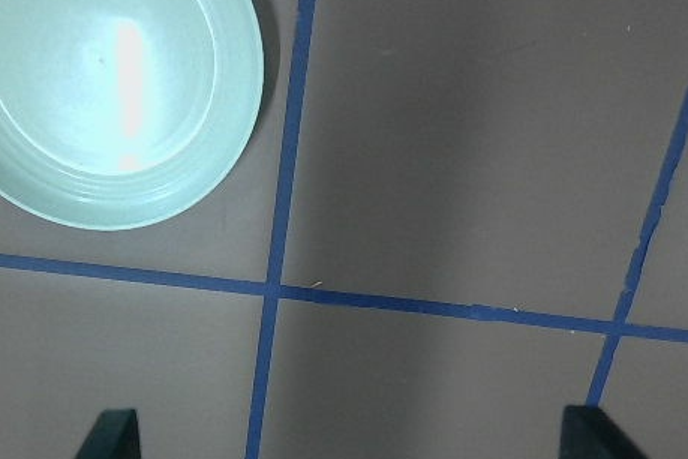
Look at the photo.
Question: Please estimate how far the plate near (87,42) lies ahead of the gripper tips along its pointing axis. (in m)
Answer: 0.275 meters.

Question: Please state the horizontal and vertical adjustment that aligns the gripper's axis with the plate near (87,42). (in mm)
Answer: Left by 141 millimeters; up by 106 millimeters.

